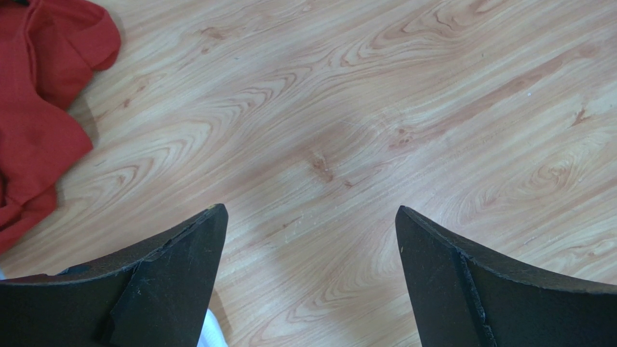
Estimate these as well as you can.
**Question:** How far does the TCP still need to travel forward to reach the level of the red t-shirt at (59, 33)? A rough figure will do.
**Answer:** Roughly 19 centimeters

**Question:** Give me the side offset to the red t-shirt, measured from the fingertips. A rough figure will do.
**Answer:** 23 centimeters left

